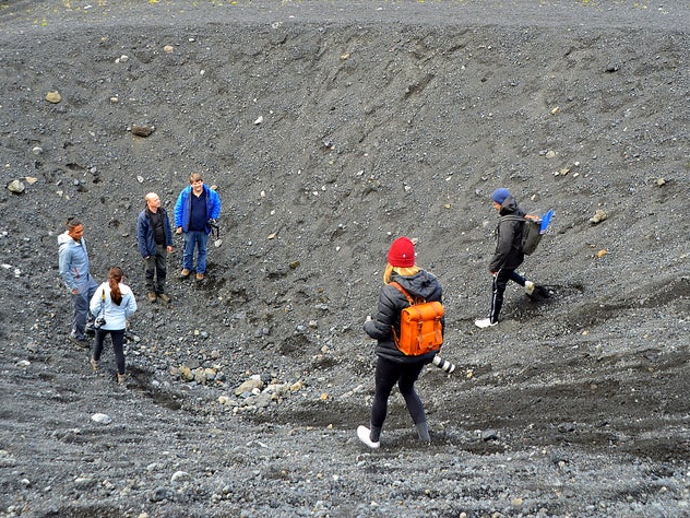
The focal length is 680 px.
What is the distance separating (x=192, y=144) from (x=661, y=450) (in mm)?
12034

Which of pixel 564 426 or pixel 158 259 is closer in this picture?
pixel 564 426

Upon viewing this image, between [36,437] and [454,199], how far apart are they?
8.26 meters

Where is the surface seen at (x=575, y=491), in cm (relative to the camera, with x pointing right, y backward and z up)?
(189, -551, -190)

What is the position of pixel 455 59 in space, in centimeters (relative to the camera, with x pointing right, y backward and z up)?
(252, -1533, 452)

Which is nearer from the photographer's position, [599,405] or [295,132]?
[599,405]

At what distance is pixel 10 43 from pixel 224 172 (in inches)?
262

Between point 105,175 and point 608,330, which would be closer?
point 608,330

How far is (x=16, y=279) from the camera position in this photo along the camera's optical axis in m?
11.4

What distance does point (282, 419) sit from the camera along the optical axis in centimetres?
871

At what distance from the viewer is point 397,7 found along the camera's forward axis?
18.1m

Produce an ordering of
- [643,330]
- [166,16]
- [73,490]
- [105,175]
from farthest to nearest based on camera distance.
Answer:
1. [166,16]
2. [105,175]
3. [643,330]
4. [73,490]

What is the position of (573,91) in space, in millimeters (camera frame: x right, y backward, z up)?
(4675, -13750, 3424)

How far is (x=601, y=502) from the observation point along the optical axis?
17.4 ft

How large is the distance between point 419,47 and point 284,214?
547 cm

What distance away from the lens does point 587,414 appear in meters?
6.71

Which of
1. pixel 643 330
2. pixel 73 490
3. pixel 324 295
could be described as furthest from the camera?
pixel 324 295

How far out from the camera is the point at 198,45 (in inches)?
671

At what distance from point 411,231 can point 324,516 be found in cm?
751

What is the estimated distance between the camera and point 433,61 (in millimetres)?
15459

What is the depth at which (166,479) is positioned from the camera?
6.25 metres

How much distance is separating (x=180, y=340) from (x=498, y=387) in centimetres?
570

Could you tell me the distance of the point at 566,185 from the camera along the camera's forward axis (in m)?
11.9
